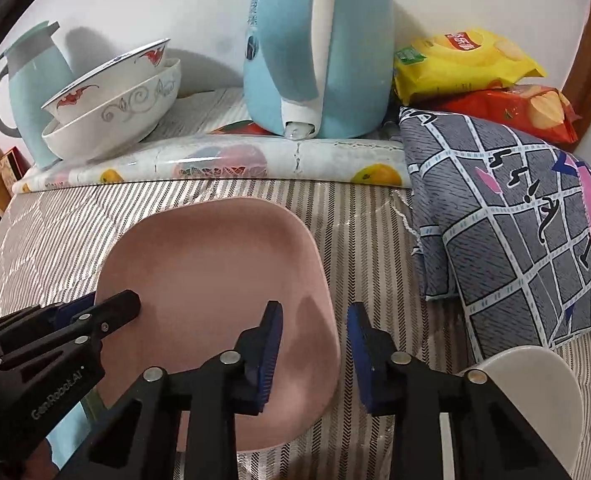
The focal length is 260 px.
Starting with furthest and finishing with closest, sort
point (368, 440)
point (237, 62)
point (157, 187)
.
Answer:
point (237, 62) > point (157, 187) > point (368, 440)

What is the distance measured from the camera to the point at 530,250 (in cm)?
11.5

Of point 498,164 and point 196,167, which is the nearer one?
point 498,164

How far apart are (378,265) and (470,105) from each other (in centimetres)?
19.6

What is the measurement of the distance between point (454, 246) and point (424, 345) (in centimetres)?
6.3

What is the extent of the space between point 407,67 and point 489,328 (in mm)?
235

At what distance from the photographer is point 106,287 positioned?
0.435 feet

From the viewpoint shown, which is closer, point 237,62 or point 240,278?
point 240,278

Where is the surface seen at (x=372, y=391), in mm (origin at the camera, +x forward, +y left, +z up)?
(64, -22, -45)

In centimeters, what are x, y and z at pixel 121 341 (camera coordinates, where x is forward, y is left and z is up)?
(13.2, 11.6, -6.5)

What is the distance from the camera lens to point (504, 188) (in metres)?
0.133

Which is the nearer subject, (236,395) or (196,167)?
(236,395)

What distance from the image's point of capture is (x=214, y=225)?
16.6 cm

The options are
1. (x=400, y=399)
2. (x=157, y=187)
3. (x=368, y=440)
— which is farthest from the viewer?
(x=157, y=187)

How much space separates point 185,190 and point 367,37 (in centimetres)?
19.3

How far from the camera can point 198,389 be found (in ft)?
0.203

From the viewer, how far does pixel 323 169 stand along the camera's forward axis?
0.599 ft

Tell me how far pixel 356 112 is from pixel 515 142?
0.133 metres

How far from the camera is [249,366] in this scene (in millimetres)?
75

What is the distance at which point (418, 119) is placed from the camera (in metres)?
0.147

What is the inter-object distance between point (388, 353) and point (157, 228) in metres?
0.157

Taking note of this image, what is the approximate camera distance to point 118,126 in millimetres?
188

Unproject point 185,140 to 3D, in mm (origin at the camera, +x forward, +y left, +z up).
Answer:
(214, 104, 93)
